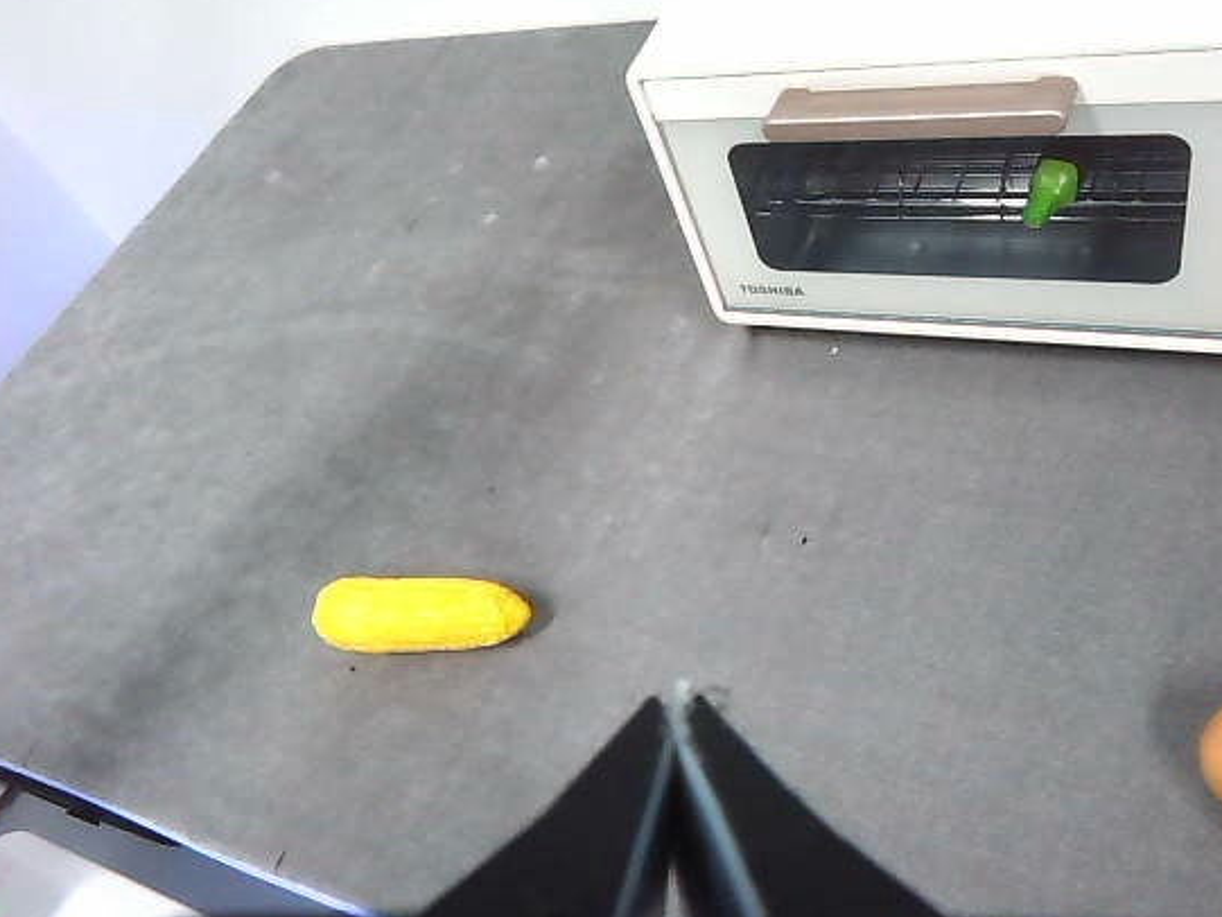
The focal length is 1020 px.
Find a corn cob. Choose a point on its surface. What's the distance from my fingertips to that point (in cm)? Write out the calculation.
Where the fingertips would meet: pixel (679, 720), depth: about 13.4 cm
Corn cob: pixel (419, 615), depth: about 56.3 cm
Forward = object depth - fingertip depth = 56.3 - 13.4 = 42.9 cm
Right of the fingertips: about -14.4 cm
Down from the fingertips: about 2.5 cm
Total distance = sqrt(forward^2 + right^2 + down^2) = sqrt(42.9^2 + (-14.4)^2 + 2.5^2) = 45.3 cm
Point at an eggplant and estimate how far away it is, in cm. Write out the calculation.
Position in the image: (1049, 195)
Edges: (1044, 225), (1061, 159)
Apparent span = sqrt((1061 - 1044)^2 + (225 - 159)^2) = 68 px
Actual span: about 3.1 cm
Depth = focal length * actual span / apparent span = 1020 * 3.1 / 68 = 46.5 cm
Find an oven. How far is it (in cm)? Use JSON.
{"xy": [999, 301], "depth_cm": 54.8}
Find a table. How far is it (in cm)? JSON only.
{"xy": [845, 547], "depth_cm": 54.8}
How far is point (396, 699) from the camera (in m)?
0.583
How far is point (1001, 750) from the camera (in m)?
0.464
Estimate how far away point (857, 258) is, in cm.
56.2
